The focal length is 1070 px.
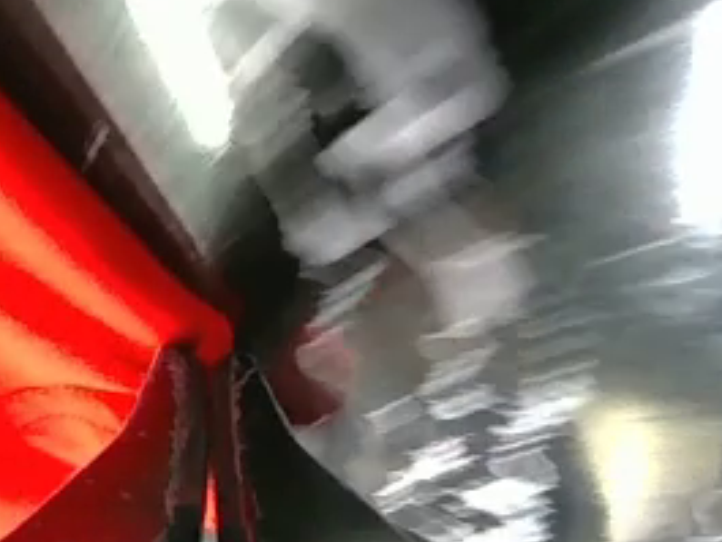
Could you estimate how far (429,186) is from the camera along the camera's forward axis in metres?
0.101

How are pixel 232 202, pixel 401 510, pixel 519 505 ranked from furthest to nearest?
1. pixel 519 505
2. pixel 232 202
3. pixel 401 510

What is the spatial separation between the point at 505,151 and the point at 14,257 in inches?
2.52

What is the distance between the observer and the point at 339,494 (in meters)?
0.092

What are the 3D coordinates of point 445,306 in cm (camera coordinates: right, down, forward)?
(0.9, 0.4, 11.9)

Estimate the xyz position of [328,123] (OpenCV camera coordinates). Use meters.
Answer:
(-0.003, -0.013, 0.097)

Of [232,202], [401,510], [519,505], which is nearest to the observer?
[401,510]

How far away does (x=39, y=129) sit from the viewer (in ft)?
0.365

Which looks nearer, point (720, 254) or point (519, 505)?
point (720, 254)

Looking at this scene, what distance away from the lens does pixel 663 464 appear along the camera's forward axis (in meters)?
0.136

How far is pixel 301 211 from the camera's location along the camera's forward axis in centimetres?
11.1

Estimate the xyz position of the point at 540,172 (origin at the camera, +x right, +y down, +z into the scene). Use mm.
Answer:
(15, -9, 95)

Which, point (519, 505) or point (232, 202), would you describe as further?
point (519, 505)

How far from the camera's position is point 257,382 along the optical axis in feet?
0.413

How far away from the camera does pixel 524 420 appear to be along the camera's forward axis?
0.137 metres

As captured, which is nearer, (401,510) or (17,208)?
(401,510)

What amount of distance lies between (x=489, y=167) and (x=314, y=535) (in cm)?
3.5

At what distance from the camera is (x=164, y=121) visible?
10.3cm

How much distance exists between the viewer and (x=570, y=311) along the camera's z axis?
0.366 feet

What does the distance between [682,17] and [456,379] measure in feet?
0.216

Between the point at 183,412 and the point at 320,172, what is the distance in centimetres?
3.1

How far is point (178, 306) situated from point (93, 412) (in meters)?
0.035

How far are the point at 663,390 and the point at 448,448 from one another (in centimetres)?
4.1
